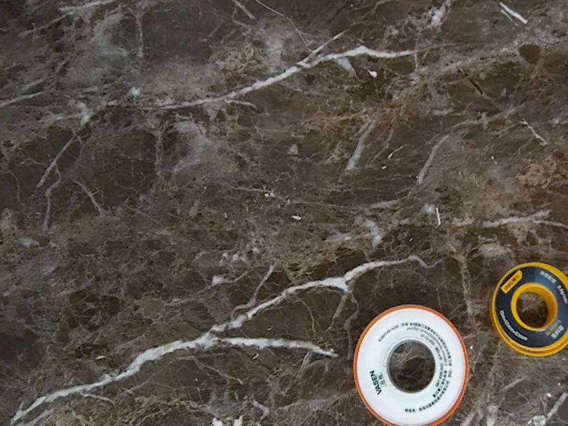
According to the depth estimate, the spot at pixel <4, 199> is 40.4 cm from the camera.
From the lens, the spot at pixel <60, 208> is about 38.8 cm away.
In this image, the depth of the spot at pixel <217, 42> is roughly 39.4 cm.
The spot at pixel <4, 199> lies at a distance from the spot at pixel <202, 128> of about 15.9 cm.
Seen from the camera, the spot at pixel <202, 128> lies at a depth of 37.3 cm.
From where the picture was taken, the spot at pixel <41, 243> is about 38.3 cm away.
